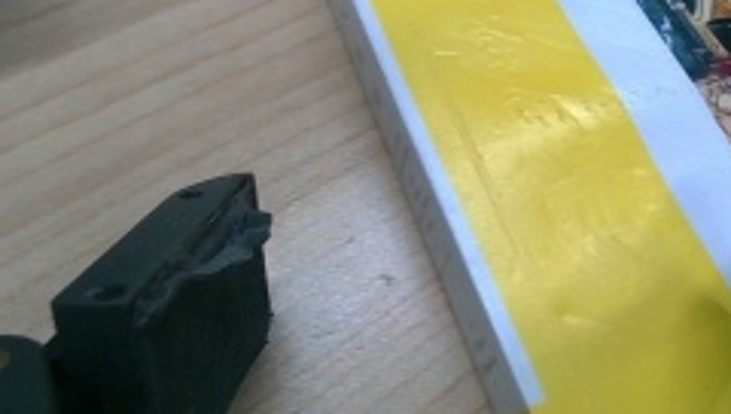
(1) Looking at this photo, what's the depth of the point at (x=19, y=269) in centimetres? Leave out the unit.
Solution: 11.4
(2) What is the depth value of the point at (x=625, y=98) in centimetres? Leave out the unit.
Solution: 11.8
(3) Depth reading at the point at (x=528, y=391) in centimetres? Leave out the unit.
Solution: 9.3
